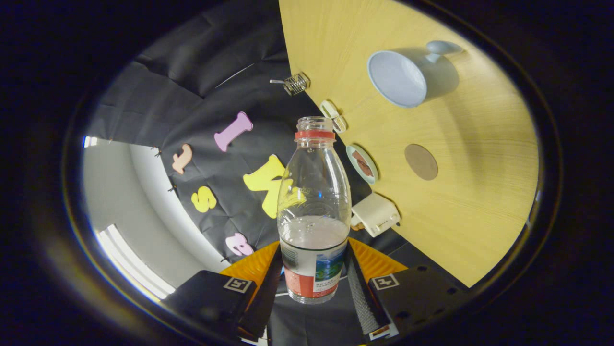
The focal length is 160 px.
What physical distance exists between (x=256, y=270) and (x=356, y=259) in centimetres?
7.3

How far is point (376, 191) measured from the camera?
27.08 inches

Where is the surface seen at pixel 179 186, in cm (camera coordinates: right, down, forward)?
(-113.9, 6.9, 99.8)

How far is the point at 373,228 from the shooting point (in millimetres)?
579

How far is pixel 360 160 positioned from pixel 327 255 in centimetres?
53.5

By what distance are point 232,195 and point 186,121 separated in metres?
0.805

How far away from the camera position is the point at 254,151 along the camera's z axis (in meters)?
0.909

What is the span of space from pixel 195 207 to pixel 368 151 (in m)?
1.315

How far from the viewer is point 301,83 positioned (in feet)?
1.811

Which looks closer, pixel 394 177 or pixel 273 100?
pixel 394 177

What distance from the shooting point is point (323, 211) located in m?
0.104

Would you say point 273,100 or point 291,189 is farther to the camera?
point 273,100

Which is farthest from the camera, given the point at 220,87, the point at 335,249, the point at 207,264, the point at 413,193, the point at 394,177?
the point at 207,264

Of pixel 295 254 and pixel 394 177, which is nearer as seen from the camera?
pixel 295 254

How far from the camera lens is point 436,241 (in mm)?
355

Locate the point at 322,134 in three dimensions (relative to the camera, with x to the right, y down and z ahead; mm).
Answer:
(8, -36, 108)

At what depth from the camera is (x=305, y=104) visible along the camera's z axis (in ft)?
2.762

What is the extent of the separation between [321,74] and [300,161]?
47.1 cm

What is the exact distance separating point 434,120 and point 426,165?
0.127 m

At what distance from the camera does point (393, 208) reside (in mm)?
569

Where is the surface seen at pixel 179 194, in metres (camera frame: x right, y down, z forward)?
(-1.156, 0.158, 1.014)

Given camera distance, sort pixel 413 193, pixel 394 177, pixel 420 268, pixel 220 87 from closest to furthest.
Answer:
pixel 420 268, pixel 413 193, pixel 394 177, pixel 220 87

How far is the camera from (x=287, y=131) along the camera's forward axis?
875 mm
